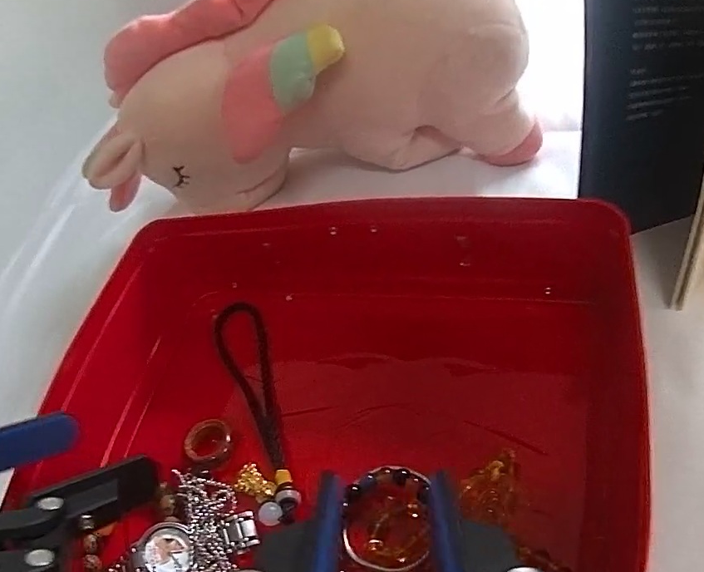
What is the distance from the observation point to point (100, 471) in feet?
0.47

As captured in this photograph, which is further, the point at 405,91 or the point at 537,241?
the point at 405,91

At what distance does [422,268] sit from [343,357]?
61mm

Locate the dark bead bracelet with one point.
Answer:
(388, 483)

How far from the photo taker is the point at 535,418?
0.21m

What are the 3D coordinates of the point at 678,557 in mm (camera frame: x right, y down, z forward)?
(126, 101, 146)

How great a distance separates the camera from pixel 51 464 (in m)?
0.21

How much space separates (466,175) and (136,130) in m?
0.22

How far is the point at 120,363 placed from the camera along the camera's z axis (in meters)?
0.26

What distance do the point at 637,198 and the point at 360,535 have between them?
0.22 meters

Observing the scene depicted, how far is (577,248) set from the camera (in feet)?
0.69

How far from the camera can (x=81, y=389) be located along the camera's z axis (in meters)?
0.23

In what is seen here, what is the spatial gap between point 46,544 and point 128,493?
4.6 centimetres

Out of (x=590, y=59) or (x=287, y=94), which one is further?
(x=287, y=94)

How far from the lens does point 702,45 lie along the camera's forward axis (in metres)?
0.18

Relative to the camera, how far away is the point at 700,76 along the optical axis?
189 mm

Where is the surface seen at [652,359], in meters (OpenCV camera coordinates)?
(0.139, 0.031, 0.206)
